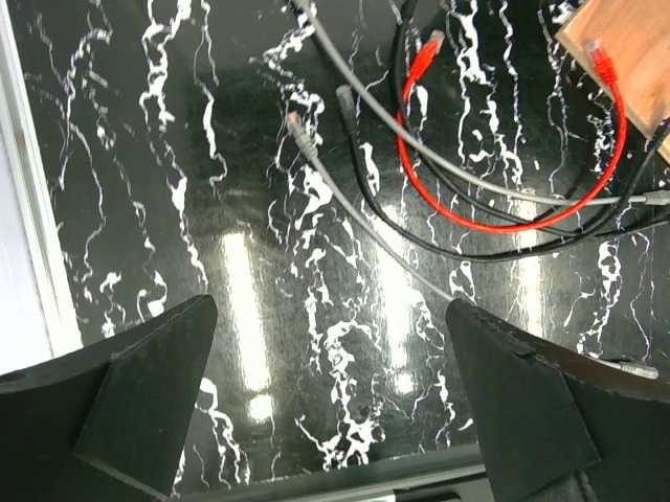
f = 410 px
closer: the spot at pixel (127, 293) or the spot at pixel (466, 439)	spot at pixel (127, 293)
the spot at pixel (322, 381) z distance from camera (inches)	16.2
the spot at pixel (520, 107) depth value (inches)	15.6
